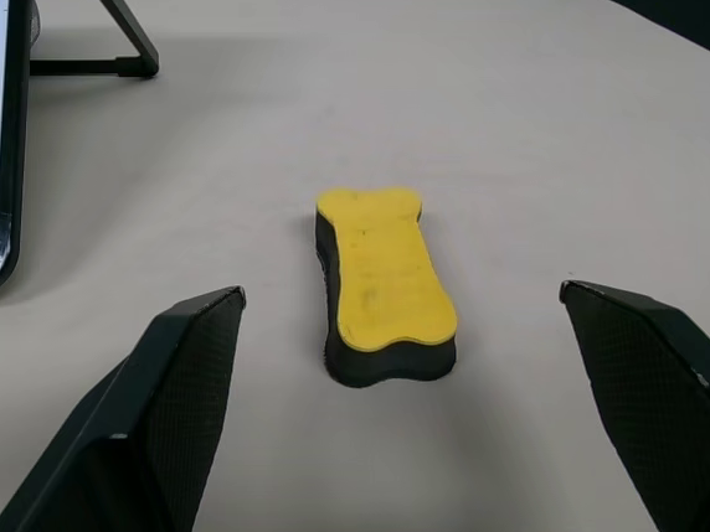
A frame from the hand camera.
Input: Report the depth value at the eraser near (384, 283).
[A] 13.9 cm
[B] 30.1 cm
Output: A
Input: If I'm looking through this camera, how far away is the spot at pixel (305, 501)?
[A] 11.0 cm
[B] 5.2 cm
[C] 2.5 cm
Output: A
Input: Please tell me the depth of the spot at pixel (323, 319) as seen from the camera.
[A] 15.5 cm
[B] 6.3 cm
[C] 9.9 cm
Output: A
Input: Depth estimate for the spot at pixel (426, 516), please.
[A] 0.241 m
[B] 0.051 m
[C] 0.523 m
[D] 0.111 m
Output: D
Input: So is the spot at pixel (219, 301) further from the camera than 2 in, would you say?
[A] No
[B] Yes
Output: B
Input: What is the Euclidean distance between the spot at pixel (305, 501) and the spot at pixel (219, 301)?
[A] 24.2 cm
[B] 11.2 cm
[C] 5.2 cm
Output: C
